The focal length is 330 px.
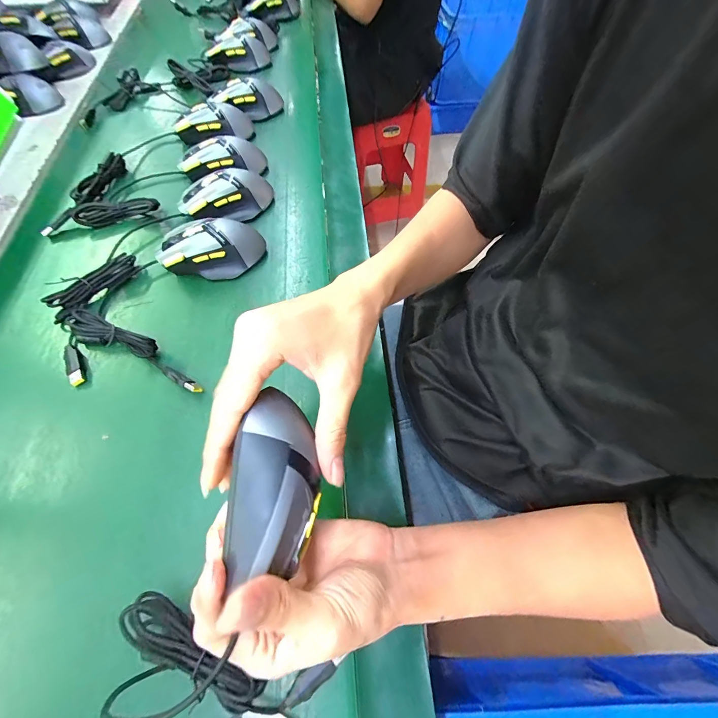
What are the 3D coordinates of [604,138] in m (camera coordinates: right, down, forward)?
(0.137, -0.123, 0.184)

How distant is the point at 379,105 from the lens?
3.089 feet

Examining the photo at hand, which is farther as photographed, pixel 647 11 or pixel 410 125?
pixel 410 125

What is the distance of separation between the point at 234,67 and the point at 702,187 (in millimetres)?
761

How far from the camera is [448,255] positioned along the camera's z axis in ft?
1.05

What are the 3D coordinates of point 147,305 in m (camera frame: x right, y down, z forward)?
(-0.241, -0.060, 0.377)

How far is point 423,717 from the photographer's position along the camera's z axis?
21.7 cm

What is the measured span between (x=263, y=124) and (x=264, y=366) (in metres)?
0.55

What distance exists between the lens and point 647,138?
0.527 ft

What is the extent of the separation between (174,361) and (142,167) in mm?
340

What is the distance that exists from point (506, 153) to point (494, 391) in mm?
204

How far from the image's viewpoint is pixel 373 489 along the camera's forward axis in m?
0.28

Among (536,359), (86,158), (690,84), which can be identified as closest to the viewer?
(690,84)

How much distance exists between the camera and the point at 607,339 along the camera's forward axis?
0.23m

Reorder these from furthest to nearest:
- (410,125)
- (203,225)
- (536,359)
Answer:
(410,125)
(203,225)
(536,359)

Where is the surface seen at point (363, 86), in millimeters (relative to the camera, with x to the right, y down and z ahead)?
(11, -718, 872)

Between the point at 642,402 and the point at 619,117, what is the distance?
178 mm

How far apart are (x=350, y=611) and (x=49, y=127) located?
0.79 metres

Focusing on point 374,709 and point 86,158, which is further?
point 86,158

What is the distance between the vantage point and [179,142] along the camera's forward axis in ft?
1.67

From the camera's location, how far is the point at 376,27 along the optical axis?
31.58 inches

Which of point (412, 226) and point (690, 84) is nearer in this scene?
point (690, 84)

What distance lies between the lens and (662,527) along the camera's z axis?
23.3 centimetres
